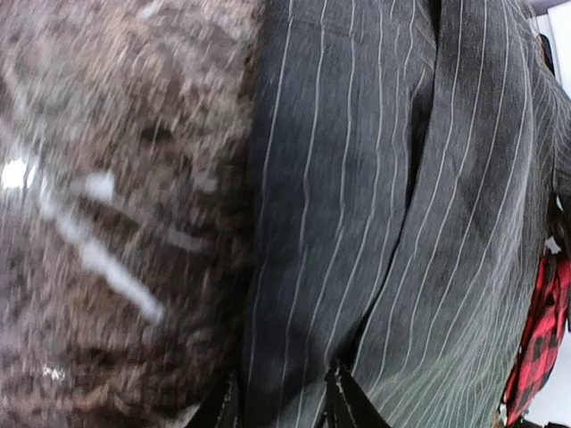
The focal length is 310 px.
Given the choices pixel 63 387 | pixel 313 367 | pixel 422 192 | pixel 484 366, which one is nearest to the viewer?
pixel 63 387

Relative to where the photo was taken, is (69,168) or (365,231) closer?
(69,168)

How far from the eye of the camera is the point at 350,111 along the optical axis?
3.94 inches

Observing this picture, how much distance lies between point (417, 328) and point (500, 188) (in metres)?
0.081

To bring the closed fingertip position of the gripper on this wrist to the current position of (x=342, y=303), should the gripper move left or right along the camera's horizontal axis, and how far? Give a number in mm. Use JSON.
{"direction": "right", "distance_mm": 20}

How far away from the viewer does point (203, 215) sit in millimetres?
87

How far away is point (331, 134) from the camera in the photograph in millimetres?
98

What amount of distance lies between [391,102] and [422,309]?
0.091 metres

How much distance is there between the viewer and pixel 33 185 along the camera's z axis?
0.063 m

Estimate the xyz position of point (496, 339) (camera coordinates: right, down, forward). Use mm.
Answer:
(193, 109, 207)

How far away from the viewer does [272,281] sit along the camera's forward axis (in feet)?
0.307

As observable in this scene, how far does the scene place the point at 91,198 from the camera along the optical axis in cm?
7.2

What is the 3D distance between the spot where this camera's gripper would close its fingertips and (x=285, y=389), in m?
0.007

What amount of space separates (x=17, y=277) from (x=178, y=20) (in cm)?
8.9

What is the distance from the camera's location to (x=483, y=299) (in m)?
0.143

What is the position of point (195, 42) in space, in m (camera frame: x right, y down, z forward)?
(-0.025, -0.053, 0.081)

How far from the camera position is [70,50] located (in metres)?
0.064

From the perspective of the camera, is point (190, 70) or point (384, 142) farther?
point (384, 142)

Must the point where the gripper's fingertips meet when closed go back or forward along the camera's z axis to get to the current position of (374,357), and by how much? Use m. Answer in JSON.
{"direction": "forward", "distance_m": 0.022}

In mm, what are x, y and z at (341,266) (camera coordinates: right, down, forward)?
(21, 17, 101)

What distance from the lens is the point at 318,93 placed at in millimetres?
96

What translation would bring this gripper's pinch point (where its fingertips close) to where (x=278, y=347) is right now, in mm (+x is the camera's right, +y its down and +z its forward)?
(-2, -11, 1)

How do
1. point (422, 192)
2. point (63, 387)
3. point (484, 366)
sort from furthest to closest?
point (484, 366) > point (422, 192) > point (63, 387)

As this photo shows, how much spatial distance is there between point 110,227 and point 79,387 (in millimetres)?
52

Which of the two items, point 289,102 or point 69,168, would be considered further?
point 289,102

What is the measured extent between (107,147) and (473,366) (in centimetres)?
27.2

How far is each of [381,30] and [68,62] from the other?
11.5 cm
